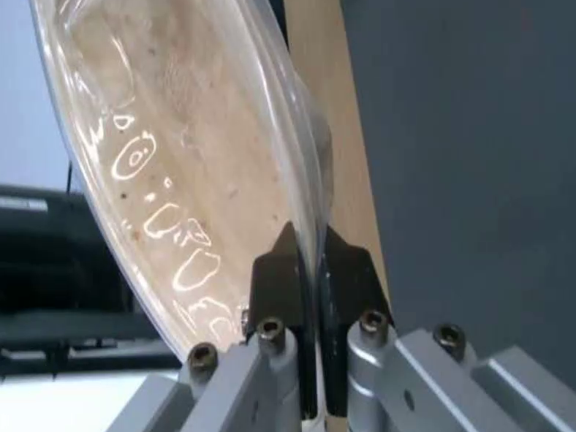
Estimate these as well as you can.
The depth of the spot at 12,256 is 24.2 in.
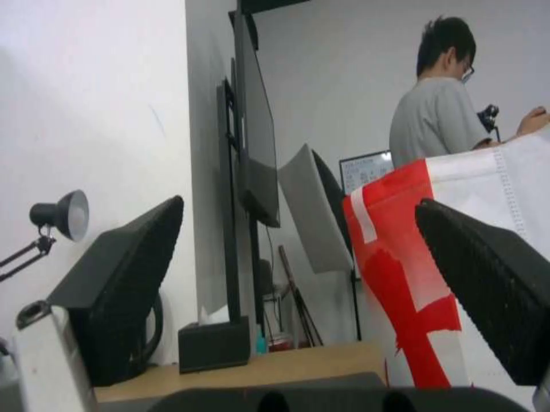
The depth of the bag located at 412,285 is 13.0 in.
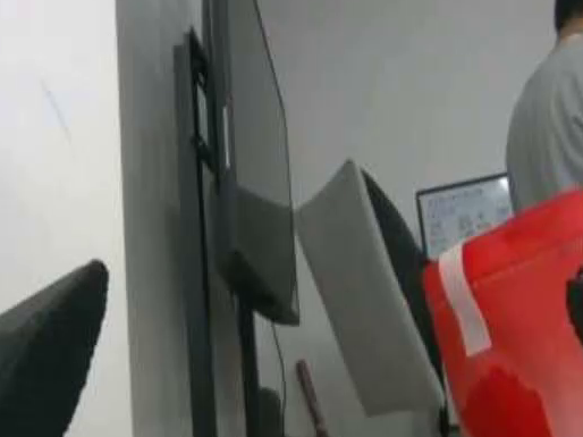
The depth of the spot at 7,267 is 40.2 in.
